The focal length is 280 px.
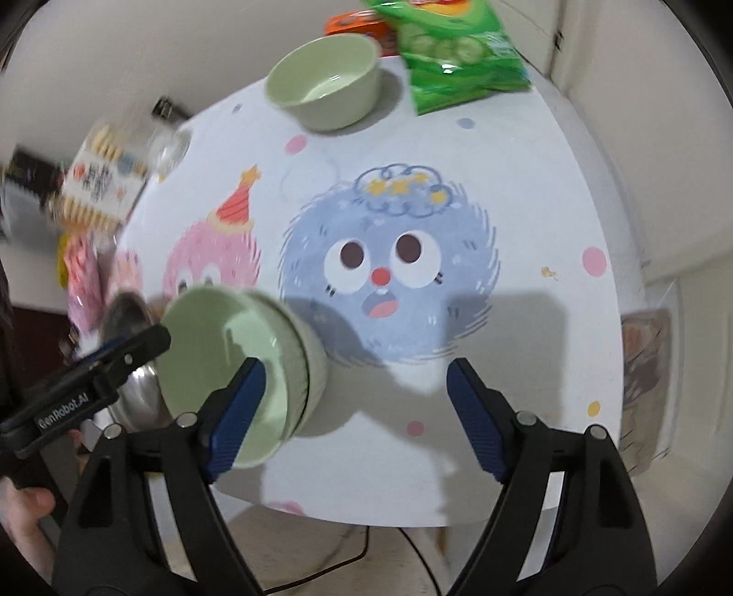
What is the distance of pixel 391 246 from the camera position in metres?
0.215

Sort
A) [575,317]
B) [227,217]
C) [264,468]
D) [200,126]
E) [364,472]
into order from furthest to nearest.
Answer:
[200,126]
[227,217]
[264,468]
[364,472]
[575,317]

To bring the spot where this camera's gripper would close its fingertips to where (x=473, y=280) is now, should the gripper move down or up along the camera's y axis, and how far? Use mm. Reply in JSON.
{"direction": "up", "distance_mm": 42}

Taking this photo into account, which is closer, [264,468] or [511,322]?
[511,322]

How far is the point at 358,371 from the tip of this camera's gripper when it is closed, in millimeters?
83

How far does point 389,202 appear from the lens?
0.222 meters

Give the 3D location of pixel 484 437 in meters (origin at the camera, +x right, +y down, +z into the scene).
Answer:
(0.041, 0.047, 0.073)

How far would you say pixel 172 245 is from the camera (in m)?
0.301

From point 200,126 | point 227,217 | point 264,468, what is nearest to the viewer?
point 264,468

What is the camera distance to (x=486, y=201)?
0.197m

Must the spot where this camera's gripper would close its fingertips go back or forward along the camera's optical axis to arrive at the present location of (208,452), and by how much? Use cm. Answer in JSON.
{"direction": "back", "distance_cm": 6.6}

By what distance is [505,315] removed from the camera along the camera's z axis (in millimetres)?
182

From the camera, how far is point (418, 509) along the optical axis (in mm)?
174

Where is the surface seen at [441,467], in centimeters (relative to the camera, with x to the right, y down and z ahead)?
(6.6, 13.7, 17.7)

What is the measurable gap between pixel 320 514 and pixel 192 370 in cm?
17.2

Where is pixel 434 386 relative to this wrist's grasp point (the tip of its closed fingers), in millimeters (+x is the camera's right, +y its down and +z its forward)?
(56, 34, 61)

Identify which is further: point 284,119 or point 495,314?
point 284,119

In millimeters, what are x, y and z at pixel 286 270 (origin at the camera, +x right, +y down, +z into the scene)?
(-59, -16, 241)

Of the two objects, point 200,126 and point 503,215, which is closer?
point 503,215

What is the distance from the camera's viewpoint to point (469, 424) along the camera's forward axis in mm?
85

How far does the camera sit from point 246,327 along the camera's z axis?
0.619 feet

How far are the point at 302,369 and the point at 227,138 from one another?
0.315 meters

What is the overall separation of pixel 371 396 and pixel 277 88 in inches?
11.84

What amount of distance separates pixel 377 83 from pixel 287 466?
1.172ft

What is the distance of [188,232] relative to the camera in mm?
294

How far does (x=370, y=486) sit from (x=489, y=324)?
6.31 inches

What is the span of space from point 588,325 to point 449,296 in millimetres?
118
